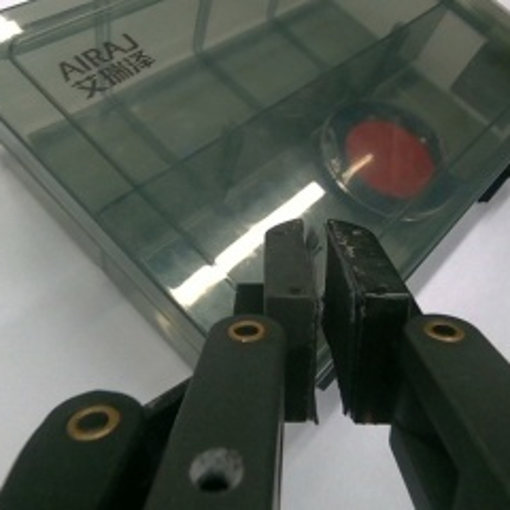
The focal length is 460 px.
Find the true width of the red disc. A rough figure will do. 4 centimetres
